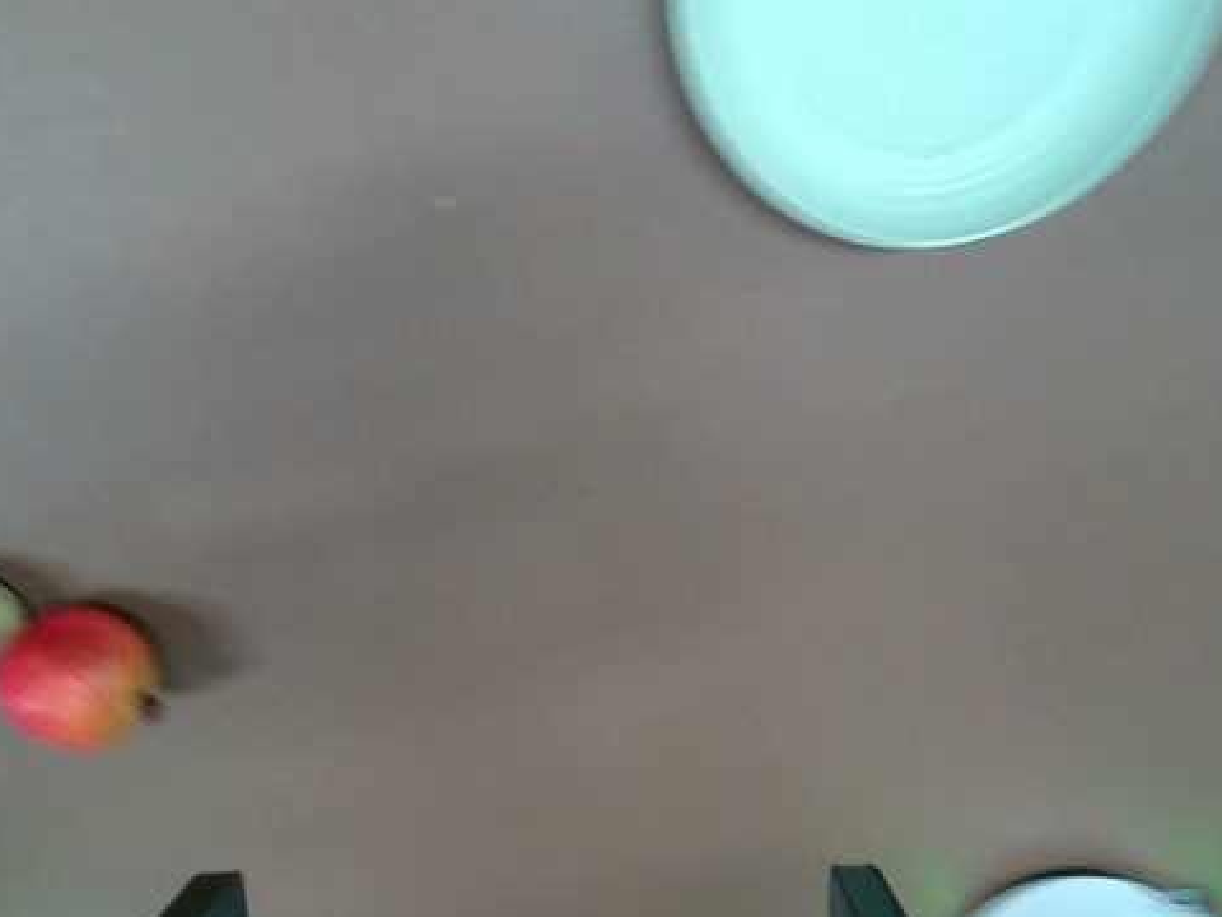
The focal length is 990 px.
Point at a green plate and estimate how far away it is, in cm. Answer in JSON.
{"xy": [955, 52], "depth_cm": 42.5}
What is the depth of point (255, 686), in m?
0.595
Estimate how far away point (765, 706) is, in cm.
59.5
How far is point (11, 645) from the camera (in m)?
0.521
